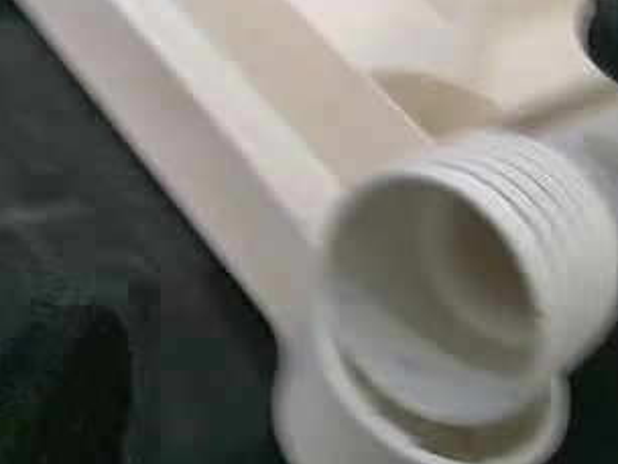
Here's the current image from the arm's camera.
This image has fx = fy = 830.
the spot at 283,13 vs the spot at 505,391 nearer	the spot at 505,391
camera-to-spot at 299,198 distance	0.211 meters
the spot at 21,353 or the spot at 419,285 nearer camera	the spot at 21,353
the spot at 364,408 z distance from camera	0.169 meters
distance from camera to the spot at 9,94	0.236 meters
